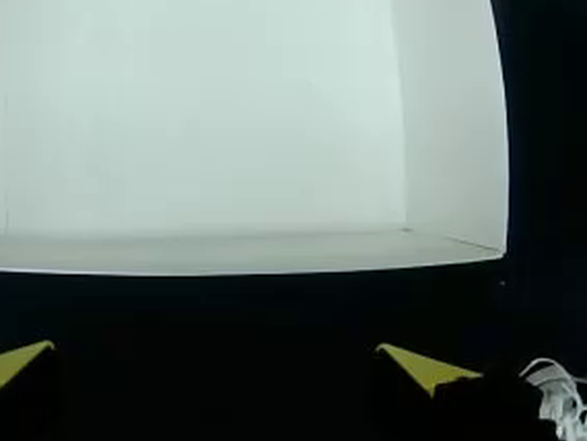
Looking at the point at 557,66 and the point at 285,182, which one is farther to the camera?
the point at 557,66

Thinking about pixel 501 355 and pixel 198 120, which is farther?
pixel 501 355

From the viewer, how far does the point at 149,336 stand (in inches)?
13.44

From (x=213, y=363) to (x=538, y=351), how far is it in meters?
0.35

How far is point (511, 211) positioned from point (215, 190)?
11.36 inches

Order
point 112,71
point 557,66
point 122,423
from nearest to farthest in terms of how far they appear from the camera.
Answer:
point 112,71, point 122,423, point 557,66

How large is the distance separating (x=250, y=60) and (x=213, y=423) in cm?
31.8

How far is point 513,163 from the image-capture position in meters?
0.39

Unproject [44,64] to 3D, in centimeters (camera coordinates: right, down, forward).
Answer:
(-20.8, -13.3, 30.7)

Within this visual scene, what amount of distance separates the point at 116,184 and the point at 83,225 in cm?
4.4

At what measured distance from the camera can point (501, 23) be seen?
0.39 meters

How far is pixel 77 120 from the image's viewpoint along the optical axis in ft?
1.04

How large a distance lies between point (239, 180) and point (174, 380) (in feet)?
0.59

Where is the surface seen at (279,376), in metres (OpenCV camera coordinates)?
(-0.009, 0.136, 0.364)

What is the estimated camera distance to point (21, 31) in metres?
0.30

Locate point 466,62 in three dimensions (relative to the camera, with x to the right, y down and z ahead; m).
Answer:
(0.118, -0.100, 0.258)

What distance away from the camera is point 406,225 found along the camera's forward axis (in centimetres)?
37.1

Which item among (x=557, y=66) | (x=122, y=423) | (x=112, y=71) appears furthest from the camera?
(x=557, y=66)

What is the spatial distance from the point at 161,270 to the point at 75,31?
24.5 centimetres

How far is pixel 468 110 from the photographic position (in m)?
0.26

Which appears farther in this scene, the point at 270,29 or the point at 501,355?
the point at 501,355

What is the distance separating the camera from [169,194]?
0.34 metres

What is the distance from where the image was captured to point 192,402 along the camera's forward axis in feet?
1.16
